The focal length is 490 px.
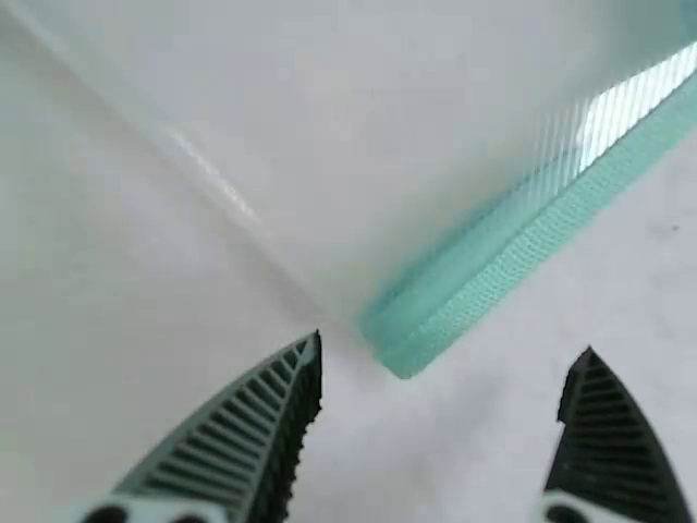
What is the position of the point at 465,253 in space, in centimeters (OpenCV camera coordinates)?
(3.6, -0.3, 15.1)

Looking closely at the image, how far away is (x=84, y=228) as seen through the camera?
0.564 ft

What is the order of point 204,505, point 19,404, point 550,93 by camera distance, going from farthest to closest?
point 19,404, point 550,93, point 204,505

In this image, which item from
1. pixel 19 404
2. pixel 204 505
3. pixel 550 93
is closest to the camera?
pixel 204 505

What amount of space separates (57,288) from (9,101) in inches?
2.57

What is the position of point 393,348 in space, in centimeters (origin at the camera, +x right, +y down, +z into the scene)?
(1.4, 2.7, 15.5)

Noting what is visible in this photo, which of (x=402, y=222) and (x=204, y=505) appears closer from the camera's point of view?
(x=204, y=505)

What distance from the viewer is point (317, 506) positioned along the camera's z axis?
0.19 m

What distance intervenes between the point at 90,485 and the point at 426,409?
0.14 meters

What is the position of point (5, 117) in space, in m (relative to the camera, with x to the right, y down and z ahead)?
(-0.115, -0.049, 0.165)

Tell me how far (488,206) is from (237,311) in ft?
0.29

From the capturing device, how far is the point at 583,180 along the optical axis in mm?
139

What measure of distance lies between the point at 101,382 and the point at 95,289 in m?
0.04

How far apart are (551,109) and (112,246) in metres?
0.15

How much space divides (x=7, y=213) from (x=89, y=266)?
35 mm

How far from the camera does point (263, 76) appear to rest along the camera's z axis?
14.7 cm

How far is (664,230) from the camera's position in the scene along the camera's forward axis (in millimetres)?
139

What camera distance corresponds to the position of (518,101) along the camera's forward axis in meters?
0.14

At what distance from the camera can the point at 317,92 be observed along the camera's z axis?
0.476 feet

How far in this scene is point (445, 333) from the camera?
0.15 m

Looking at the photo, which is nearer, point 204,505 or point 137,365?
point 204,505

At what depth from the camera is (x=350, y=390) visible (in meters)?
0.17

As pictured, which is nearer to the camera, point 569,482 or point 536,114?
point 569,482
